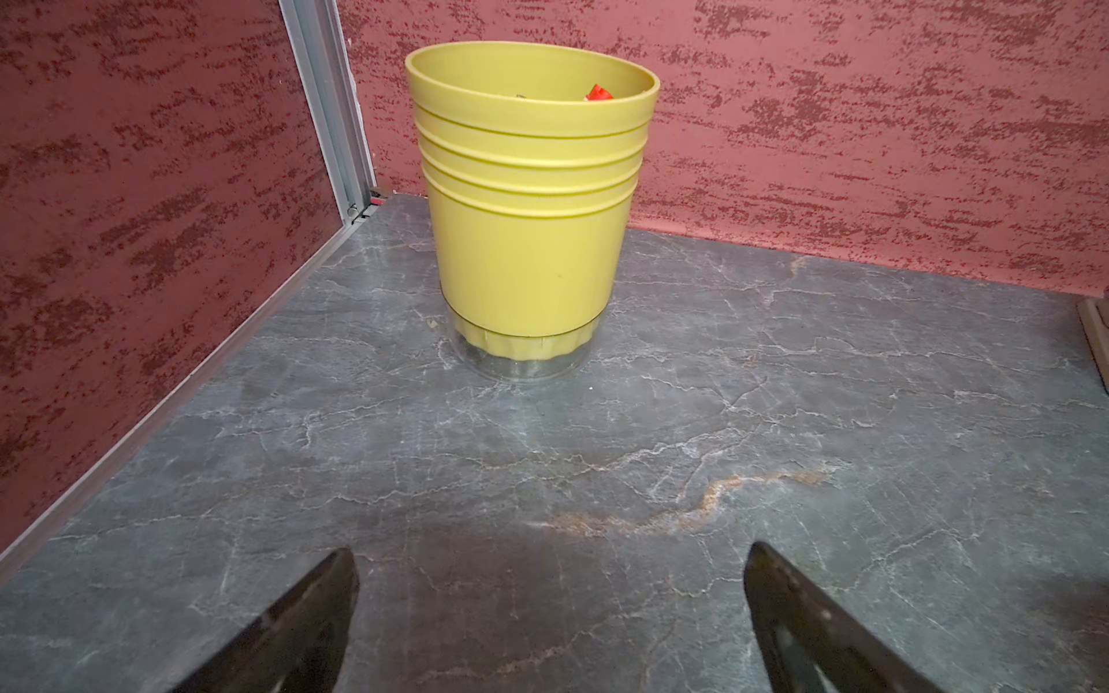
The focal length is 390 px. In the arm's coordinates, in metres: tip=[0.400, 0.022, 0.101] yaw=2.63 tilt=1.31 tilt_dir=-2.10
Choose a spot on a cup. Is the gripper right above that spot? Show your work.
Cup: pixel (529, 198)
Where the gripper would land: (532, 659)
Offset right in the image ≈ -0.011 m
Offset up in the image ≈ 0.122 m
Image right, in the arm's axes = (cos(yaw), sin(yaw)) = (cos(2.63), sin(2.63)) = (-0.872, 0.490)
Image up, in the arm's axes = (-sin(yaw), cos(yaw)) = (-0.490, -0.872)
Move = offset right · image right + offset up · image up = -0.011 · (-0.872, 0.490) + 0.122 · (-0.490, -0.872) = (-0.050, -0.112) m
New position = tip + move = (0.400, 0.022) + (-0.050, -0.112) = (0.350, -0.090) m
Length of the move = √((-0.050)² + (-0.112)²) = 0.123 m
Lined up (within 0.02 m)? 0.123 ≥ 0.02, so no
